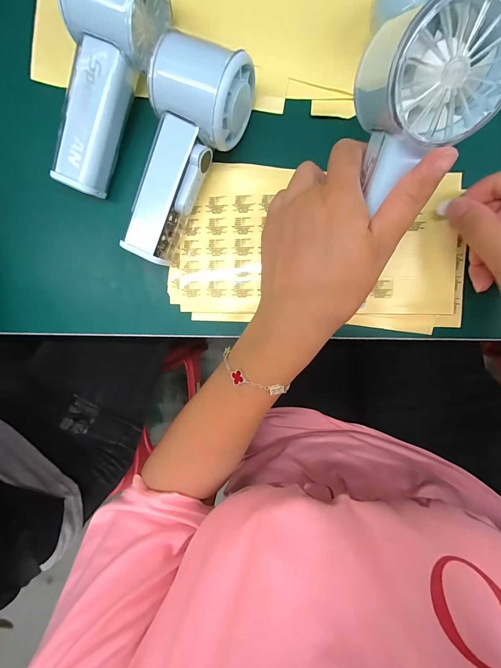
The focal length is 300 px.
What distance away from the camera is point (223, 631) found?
0.158 metres

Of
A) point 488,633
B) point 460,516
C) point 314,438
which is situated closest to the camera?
point 488,633

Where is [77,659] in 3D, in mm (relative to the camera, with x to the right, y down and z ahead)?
(-93, 176, 163)

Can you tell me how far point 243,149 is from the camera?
9.60 inches

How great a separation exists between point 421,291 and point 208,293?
17.0cm

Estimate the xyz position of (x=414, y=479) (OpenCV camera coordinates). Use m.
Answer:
(0.169, 0.150, 0.311)

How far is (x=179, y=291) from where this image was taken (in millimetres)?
258

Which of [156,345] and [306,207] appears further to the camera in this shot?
[156,345]

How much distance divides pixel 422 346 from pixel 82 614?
45.3cm

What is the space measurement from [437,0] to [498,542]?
271 millimetres

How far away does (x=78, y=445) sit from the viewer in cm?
44.7

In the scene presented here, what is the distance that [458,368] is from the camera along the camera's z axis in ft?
1.346

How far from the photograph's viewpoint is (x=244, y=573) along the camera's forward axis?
0.179m

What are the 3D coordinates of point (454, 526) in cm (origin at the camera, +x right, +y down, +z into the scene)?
(12.6, 11.8, 18.6)

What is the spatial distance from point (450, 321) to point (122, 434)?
0.478 meters

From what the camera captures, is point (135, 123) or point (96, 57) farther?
point (135, 123)

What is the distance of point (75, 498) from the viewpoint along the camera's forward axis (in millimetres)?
425

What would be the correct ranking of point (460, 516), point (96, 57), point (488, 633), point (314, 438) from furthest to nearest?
point (314, 438) → point (96, 57) → point (460, 516) → point (488, 633)

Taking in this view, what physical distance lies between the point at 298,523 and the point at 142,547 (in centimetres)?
11.6

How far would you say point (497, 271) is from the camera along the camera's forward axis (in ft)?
0.605

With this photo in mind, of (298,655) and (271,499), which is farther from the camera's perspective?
(271,499)

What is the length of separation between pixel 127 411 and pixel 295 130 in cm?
45.0

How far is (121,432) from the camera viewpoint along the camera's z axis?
490 millimetres
